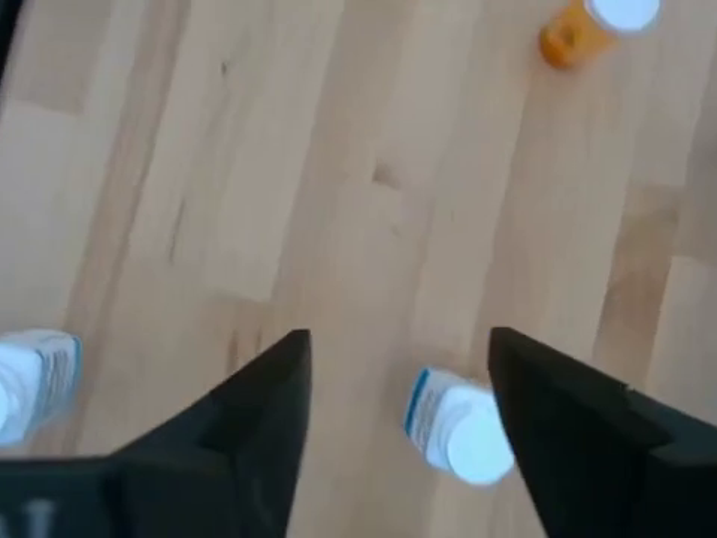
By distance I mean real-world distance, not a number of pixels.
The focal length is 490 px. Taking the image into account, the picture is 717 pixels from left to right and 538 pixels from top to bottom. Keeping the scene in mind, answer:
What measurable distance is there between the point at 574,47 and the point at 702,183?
0.151 m

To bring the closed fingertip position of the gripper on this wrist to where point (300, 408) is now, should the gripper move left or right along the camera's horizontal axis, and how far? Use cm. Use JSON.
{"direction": "left", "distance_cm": 2.1}

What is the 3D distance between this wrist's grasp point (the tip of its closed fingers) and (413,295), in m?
0.224

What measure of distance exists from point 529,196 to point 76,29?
1.044 feet

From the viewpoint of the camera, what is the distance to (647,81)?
357mm

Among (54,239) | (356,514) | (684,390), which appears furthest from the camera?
(684,390)

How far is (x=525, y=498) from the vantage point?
0.345m

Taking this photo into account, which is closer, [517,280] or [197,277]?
[197,277]

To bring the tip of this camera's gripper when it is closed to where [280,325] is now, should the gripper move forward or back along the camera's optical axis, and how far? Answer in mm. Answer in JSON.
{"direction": "forward", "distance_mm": 210}

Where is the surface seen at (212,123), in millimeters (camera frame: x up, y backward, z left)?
(94, -312, 94)

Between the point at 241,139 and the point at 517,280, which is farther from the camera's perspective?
the point at 517,280

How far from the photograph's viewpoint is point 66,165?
30.0 cm

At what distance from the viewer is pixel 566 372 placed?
82 mm

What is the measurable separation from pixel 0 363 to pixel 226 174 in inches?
6.33

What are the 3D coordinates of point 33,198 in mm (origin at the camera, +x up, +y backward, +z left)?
(44, -298, 202)

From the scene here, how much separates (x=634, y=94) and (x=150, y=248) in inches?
14.19

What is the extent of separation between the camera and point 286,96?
318 mm

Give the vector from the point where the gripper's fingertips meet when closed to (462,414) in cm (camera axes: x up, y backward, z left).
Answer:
(-5.9, -14.5, -4.4)

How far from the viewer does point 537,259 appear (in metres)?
0.345

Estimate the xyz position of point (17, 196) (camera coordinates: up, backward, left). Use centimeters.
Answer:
(4.5, -29.7, 21.2)

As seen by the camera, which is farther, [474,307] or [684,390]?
[684,390]

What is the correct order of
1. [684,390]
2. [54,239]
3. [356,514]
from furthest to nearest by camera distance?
[684,390] > [356,514] > [54,239]

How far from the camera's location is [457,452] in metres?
0.249

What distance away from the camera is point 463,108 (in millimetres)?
336

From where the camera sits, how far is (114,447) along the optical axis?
306 millimetres

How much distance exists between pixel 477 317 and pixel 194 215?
20.2 centimetres

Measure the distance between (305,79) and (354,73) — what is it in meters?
0.034
